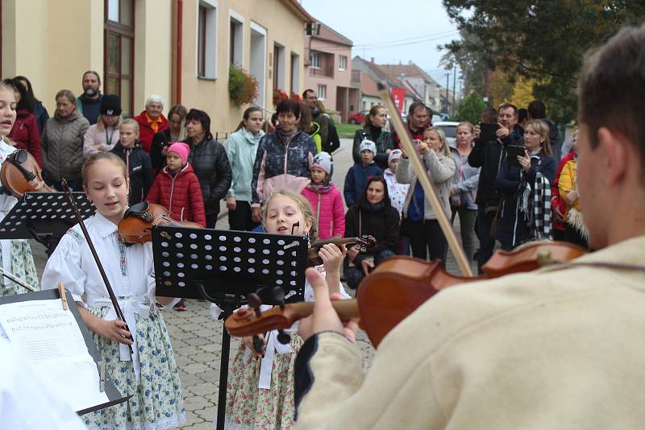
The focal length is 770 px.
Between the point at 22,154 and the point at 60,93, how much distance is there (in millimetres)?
3401

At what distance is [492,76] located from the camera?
1720 inches

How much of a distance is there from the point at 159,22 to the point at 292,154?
22.6ft

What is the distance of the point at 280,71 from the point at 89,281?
68.3ft

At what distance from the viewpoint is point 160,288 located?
11.2 feet

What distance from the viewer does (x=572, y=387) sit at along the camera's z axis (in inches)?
40.8

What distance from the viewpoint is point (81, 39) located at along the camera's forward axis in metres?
10.2

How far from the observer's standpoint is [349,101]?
77312mm

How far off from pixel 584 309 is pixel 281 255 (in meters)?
2.29

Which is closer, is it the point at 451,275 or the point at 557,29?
the point at 451,275

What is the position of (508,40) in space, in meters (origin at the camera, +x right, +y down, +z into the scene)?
(2.87, -2.70, 11.84)

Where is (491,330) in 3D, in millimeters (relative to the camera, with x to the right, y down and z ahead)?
(234, 160, 1062)

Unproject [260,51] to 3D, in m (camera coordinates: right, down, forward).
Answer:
(-1.70, -4.47, 20.88)

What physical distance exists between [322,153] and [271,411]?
3.88 meters

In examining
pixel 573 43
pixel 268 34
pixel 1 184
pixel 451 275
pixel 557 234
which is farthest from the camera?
pixel 268 34

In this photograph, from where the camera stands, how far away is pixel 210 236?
3279mm

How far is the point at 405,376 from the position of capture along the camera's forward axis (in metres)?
1.10

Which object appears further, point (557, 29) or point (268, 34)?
point (268, 34)

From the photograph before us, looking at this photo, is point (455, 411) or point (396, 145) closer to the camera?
point (455, 411)

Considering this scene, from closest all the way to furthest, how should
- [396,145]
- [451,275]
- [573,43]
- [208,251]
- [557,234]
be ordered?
1. [451,275]
2. [208,251]
3. [557,234]
4. [396,145]
5. [573,43]

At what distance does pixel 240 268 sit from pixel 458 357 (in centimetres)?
233

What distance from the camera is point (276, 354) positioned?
368 cm

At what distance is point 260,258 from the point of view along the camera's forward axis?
3295 mm
